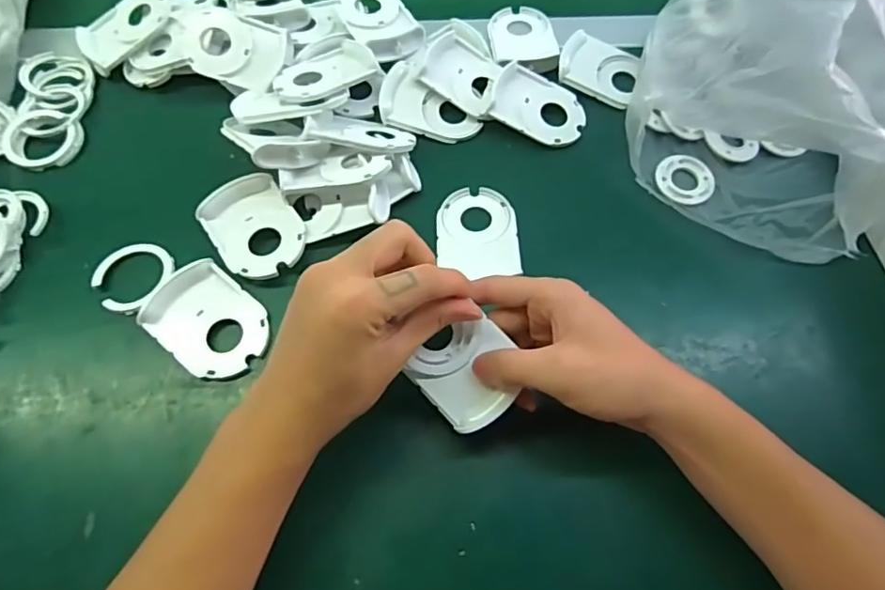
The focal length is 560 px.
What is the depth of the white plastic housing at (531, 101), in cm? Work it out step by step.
Edges: (494, 85), (582, 130)
True size ≈ 8.0 cm
Size in pixels = √((582 - 494)² + (130 - 85)²) = 99 px
Depth = focal length × true size / size in pixels = 560 × 8.0 / 99 = 45.3 cm
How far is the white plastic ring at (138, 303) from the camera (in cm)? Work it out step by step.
Edges: (161, 246), (103, 307)
True size ≈ 5.8 cm
Size in pixels = √((161 - 103)² + (307 - 246)²) = 84 px
Depth = focal length × true size / size in pixels = 560 × 5.8 / 84 = 38.7 cm
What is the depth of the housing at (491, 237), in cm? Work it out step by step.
Edges: (479, 188), (479, 279)
True size ≈ 6.6 cm
Size in pixels = 279 - 188 = 91 px
Depth = focal length × true size / size in pixels = 560 × 6.6 / 91 = 40.6 cm
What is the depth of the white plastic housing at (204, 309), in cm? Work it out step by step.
Edges: (160, 285), (247, 369)
True size ≈ 8.0 cm
Size in pixels = √((247 - 160)² + (369 - 285)²) = 121 px
Depth = focal length × true size / size in pixels = 560 × 8.0 / 121 = 37.0 cm
